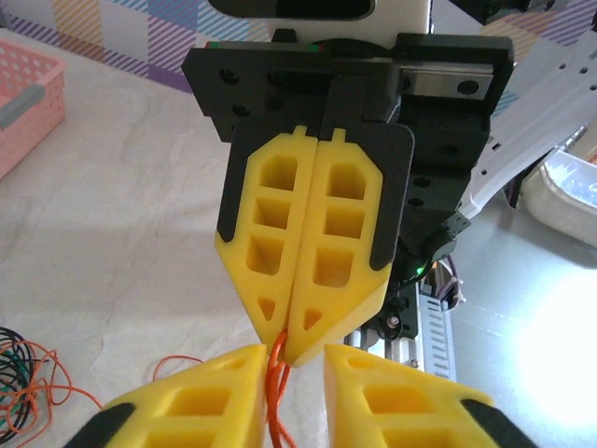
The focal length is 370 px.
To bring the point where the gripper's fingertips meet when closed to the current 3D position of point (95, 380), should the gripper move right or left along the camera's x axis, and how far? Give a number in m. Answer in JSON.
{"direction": "left", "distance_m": 0.175}

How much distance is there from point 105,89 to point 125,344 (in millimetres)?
433

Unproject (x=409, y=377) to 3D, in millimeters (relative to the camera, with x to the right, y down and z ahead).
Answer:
(23, 30, 72)

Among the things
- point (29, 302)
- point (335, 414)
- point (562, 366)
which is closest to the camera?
point (335, 414)

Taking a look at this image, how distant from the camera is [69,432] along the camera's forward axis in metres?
0.292

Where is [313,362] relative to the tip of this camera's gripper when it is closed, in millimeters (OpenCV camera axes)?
(21, 110, 293)

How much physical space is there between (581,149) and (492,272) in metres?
0.467

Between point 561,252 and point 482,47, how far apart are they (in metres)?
0.684

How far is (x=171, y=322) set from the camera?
0.373m

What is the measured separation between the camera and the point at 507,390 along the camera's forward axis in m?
0.428

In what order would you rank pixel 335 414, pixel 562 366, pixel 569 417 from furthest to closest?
pixel 562 366
pixel 569 417
pixel 335 414

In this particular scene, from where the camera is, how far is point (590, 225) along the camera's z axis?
0.632 metres

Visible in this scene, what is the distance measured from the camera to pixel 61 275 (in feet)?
1.219

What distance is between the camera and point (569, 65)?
1.087 feet

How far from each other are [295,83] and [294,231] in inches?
1.87

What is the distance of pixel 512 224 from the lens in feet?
2.140

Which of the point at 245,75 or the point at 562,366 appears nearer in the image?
the point at 245,75

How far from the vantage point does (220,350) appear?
1.207 feet

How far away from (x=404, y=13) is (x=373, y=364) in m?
0.095

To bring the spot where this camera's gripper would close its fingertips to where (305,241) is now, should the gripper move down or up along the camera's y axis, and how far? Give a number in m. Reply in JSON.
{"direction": "up", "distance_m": 0.031}

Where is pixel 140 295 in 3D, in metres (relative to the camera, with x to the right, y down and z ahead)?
(-0.160, 0.073, 0.382)

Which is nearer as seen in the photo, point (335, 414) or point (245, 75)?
point (335, 414)

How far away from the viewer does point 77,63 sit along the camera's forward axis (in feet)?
1.996

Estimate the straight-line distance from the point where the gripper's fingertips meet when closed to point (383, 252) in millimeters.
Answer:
36

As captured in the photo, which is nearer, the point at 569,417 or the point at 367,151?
the point at 367,151

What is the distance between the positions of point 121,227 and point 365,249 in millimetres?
398

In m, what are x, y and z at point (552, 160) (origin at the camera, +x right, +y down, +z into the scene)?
(0.482, -0.121, 0.673)
